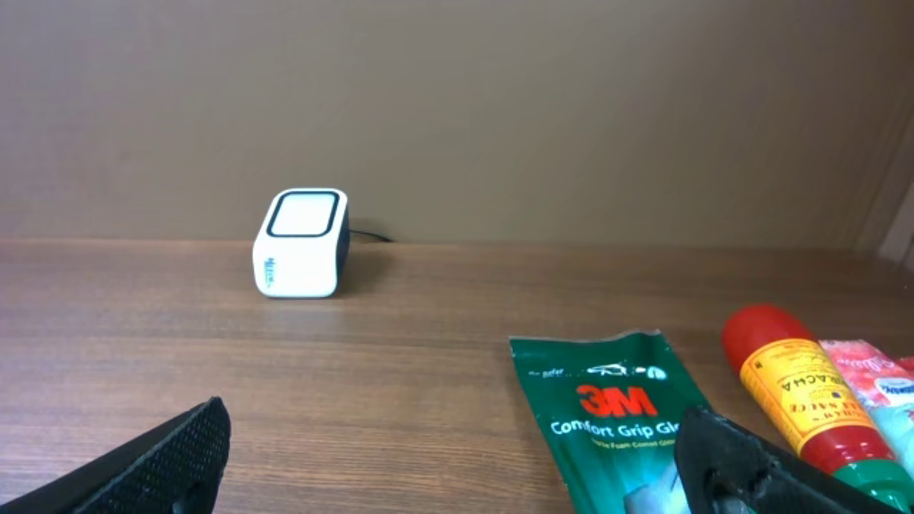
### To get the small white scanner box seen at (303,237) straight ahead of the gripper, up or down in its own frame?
down

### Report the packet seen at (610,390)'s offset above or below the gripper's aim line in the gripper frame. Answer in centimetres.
17.2 cm down

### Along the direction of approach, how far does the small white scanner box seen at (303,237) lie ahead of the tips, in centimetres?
approximately 38.7 cm

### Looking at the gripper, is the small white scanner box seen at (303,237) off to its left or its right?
left

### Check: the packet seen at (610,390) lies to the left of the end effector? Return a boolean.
false

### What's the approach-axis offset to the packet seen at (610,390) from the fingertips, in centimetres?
approximately 21.1 cm

